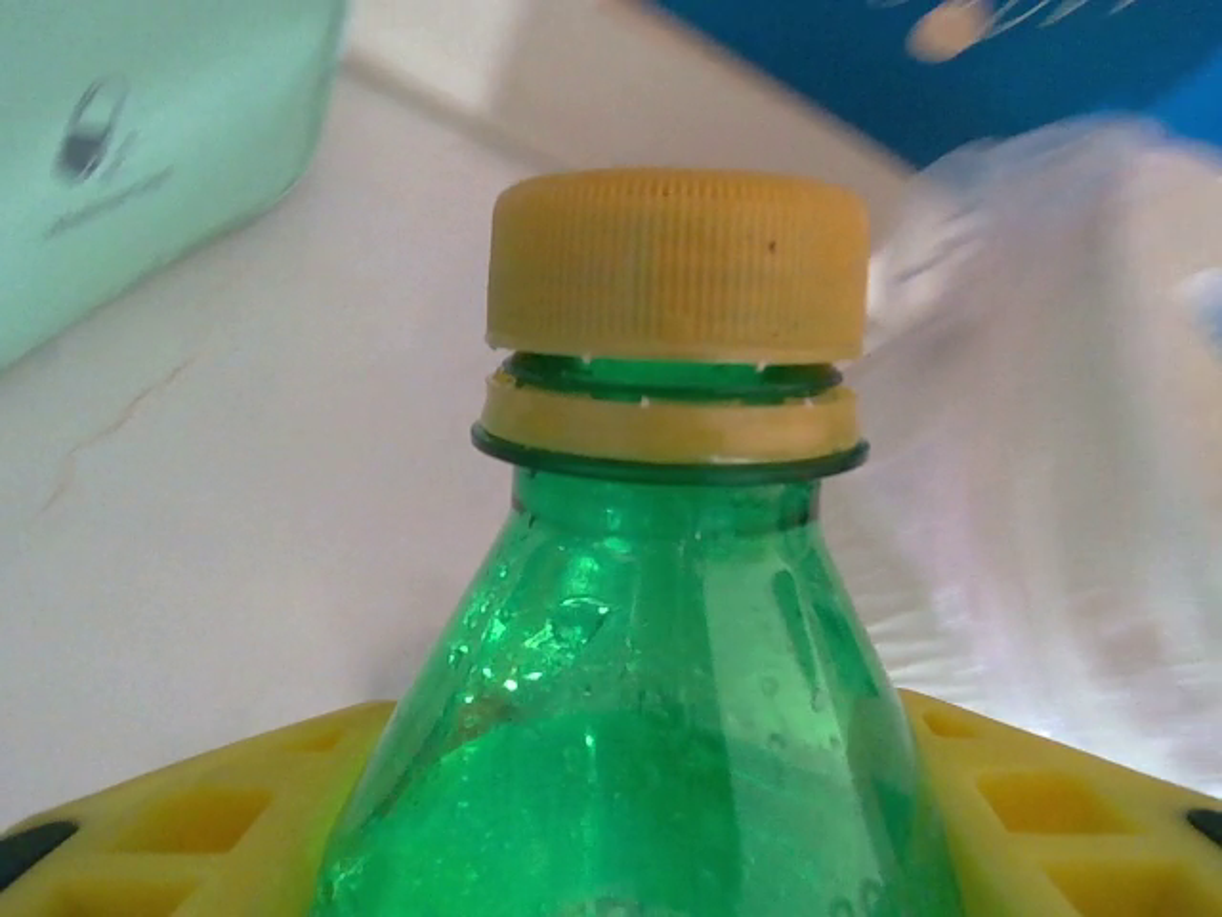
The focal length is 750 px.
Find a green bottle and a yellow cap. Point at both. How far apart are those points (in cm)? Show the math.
Green bottle: at (652, 725), depth: about 5.8 cm
Yellow cap: at (617, 262), depth: about 6.5 cm
Difference across the image: about 3.8 cm
Depth difference = 6.5 - 5.8 = 0.7 cm
Straight-line distance = sqrt(difference across the image^2 + depth difference^2) = sqrt(3.8^2 + 0.7^2) = 3.9 cm
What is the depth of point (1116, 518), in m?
0.226
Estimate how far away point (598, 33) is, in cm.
46.8
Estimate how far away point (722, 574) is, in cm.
6.5
